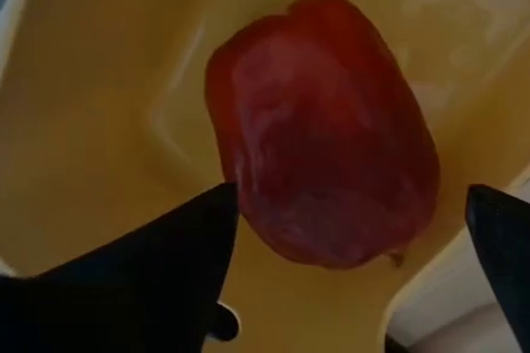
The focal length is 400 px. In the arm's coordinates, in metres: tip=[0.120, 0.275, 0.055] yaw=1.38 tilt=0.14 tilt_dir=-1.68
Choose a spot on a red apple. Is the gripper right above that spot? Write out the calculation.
Red apple: pixel (322, 132)
Where the gripper would land: (361, 205)
Error right in the image ~ -0.010 m
Error up in the image ~ 0.021 m
Image right, in the arm's axes = (cos(yaw), sin(yaw)) = (cos(1.38), sin(1.38)) = (0.190, 0.982)
Image up, in the arm's axes = (-sin(yaw), cos(yaw)) = (-0.982, 0.190)
Move = error right * image right + error up * image up = -0.010 * (0.190, 0.982) + 0.021 * (-0.982, 0.190) = (-0.023, -0.006) m
New position = tip + move = (0.120, 0.275) + (-0.023, -0.006) = (0.097, 0.269) m
Length of the move = sqrt((-0.023)**2 + (-0.006)**2) = 0.024 m
Lined up (within 0.02 m)? 0.024 >= 0.02, so no
